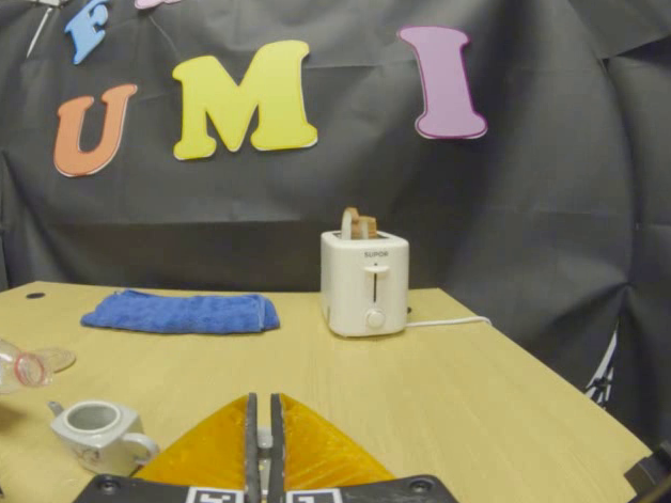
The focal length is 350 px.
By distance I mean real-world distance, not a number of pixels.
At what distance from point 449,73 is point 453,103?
0.077 metres

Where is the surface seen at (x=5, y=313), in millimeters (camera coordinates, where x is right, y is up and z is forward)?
(-680, -158, 452)

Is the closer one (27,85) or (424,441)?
(424,441)

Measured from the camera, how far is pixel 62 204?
0.746 m

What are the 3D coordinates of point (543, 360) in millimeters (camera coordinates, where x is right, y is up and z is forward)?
(493, -276, 642)

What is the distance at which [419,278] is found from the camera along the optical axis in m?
0.748

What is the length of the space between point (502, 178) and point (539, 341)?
407mm

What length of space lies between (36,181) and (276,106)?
802 millimetres

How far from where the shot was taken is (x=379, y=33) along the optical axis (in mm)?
629

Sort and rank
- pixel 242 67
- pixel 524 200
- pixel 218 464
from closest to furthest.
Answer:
pixel 218 464
pixel 524 200
pixel 242 67

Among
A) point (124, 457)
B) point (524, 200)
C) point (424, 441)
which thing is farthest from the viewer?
point (524, 200)

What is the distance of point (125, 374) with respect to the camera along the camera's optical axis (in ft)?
1.109

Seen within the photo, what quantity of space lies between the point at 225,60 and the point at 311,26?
0.238 m

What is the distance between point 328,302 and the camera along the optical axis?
549 mm

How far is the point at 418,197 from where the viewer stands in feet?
2.246

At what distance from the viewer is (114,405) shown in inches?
7.45

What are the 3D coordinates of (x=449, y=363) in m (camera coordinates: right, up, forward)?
(0.154, -0.162, 0.406)

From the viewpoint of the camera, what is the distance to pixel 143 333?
0.477m

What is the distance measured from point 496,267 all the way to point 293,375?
0.512 m

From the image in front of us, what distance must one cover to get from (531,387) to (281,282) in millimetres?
572

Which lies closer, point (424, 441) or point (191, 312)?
point (424, 441)

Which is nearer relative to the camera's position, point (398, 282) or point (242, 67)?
point (398, 282)

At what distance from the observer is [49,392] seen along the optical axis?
0.831ft
